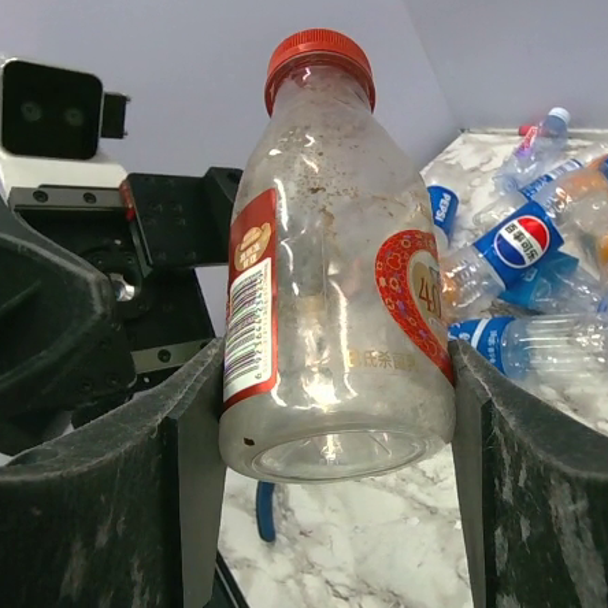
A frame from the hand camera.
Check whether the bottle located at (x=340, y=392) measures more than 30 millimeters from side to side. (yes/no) yes
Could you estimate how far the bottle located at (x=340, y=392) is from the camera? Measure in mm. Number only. 107
